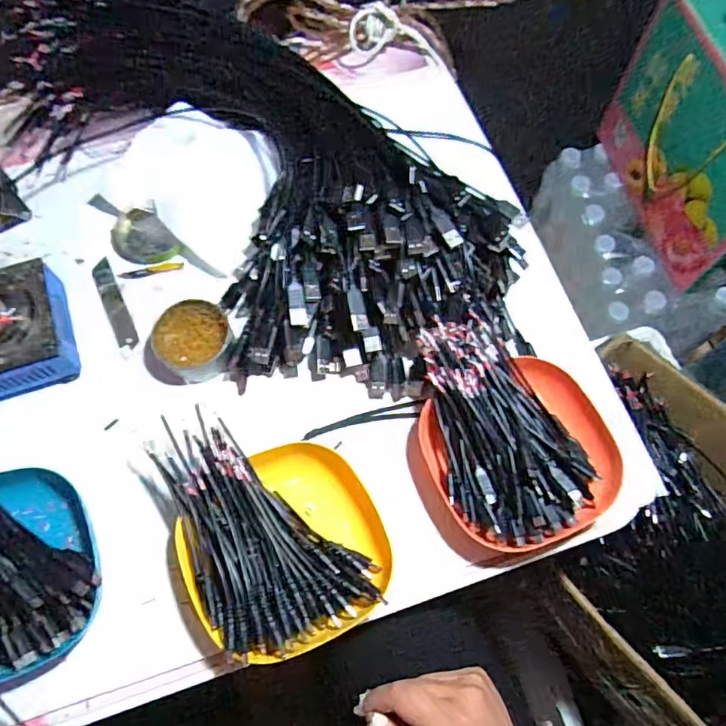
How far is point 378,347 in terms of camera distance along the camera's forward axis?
0.441m

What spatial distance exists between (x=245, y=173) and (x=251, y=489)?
1.012 feet

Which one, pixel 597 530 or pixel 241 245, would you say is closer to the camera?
pixel 597 530

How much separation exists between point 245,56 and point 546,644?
2.358ft

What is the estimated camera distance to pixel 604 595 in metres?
0.535

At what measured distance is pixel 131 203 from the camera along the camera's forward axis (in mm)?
525

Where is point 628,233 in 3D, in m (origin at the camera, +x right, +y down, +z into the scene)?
(0.414, -0.195, 0.863)

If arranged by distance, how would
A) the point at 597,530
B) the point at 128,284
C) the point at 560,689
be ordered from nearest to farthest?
the point at 597,530
the point at 128,284
the point at 560,689

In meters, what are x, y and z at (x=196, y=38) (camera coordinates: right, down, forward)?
(-0.157, -0.301, 0.554)

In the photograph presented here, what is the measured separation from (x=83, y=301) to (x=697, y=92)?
749 millimetres

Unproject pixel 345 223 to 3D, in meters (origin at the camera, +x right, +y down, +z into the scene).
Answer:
(-0.013, -0.104, 0.433)

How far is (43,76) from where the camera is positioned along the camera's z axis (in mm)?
535

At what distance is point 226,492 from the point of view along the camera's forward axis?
37.9 cm

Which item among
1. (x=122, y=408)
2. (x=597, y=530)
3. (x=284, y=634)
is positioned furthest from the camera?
(x=122, y=408)

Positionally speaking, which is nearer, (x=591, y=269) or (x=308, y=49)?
(x=308, y=49)

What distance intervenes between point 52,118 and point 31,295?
0.198m

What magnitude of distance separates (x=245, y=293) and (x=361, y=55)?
1.011 ft

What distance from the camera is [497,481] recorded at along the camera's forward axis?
38.5cm

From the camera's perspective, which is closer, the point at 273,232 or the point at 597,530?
the point at 597,530

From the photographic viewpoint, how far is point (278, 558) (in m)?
0.369

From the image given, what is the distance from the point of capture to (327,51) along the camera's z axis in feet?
2.019

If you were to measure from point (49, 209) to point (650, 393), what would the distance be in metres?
0.668

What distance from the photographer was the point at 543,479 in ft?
1.221
